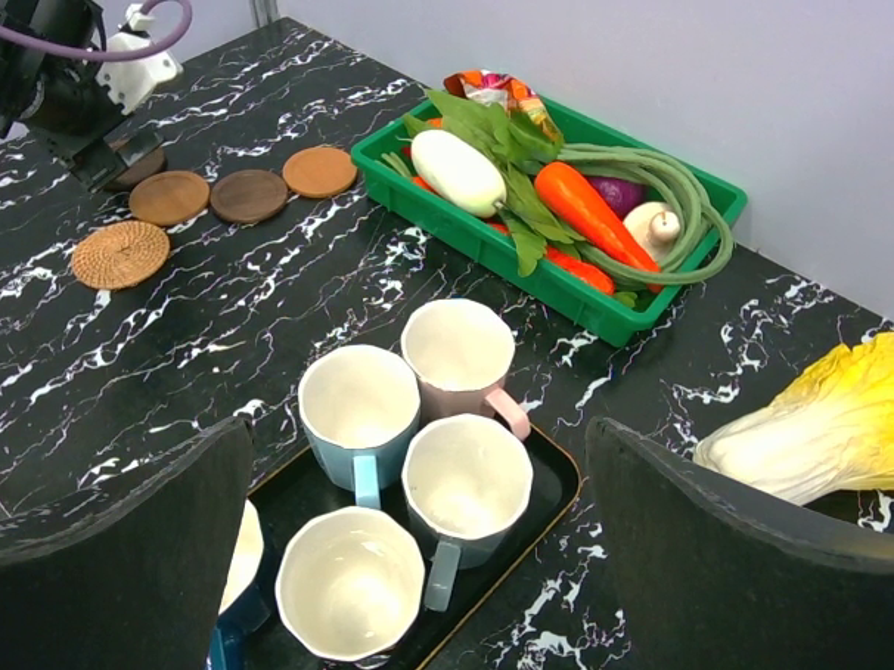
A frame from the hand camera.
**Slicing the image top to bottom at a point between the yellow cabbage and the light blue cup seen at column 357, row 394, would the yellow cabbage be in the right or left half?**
right

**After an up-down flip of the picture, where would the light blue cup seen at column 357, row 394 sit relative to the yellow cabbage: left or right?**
left

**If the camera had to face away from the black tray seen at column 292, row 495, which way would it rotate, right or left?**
right

